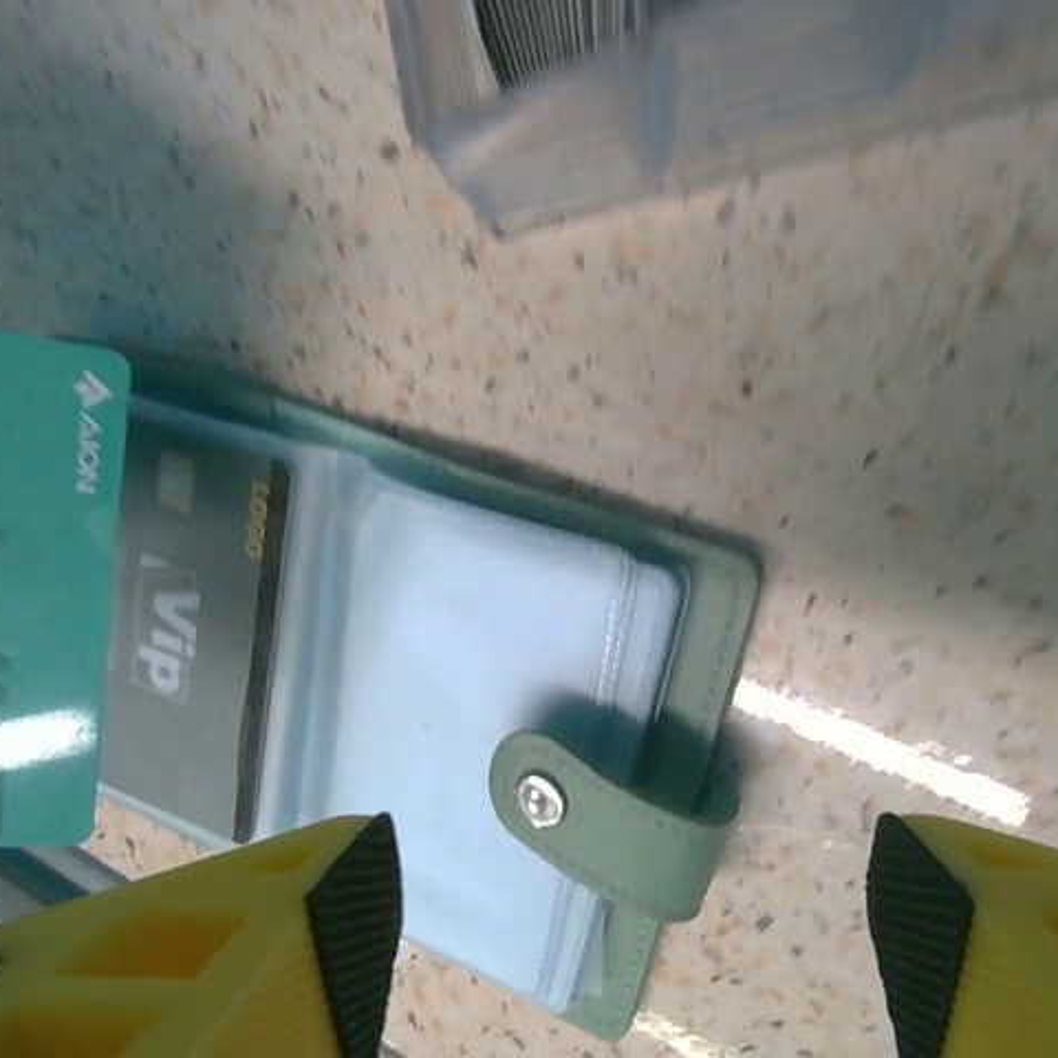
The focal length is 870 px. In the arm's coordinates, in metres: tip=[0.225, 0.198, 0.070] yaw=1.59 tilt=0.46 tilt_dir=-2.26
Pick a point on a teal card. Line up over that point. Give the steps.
Teal card: at (18, 417)
Where the gripper would land: (754, 685)
Gap right in the image ≈ -0.101 m
Gap up in the image ≈ 0.047 m
Image right, in the arm's axes = (cos(yaw), sin(yaw)) = (cos(1.59), sin(1.59)) = (-0.019, 1.000)
Image up, in the arm's axes = (-sin(yaw), cos(yaw)) = (-1.000, -0.019)
Move = gap right × image right + gap up × image up = -0.101 × (-0.019, 1.000) + 0.047 × (-1.000, -0.019) = (-0.045, -0.102) m
New position = tip + move = (0.225, 0.198) + (-0.045, -0.102) = (0.180, 0.096) m
Distance to move = √((-0.045)² + (-0.102)²) = 0.111 m
Lined up to begin with (within 0.02 m)? 0.111 ≥ 0.02, so no
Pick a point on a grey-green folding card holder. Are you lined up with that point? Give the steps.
Grey-green folding card holder: at (635, 836)
Where the gripper would land: (754, 685)
Gap right in the image ≈ -0.016 m
Gap up in the image ≈ -0.023 m
Image right, in the arm's axes = (cos(yaw), sin(yaw)) = (cos(1.59), sin(1.59)) = (-0.019, 1.000)
Image up, in the arm's axes = (-sin(yaw), cos(yaw)) = (-1.000, -0.019)
Move = gap right × image right + gap up × image up = -0.016 × (-0.019, 1.000) + (-0.023) × (-1.000, -0.019) = (0.023, -0.016) m
New position = tip + move = (0.225, 0.198) + (0.023, -0.016) = (0.248, 0.182) m
Distance to move = √(0.023² + (-0.016)²) = 0.028 m
Lined up (within 0.02 m)? 0.028 ≥ 0.02, so no
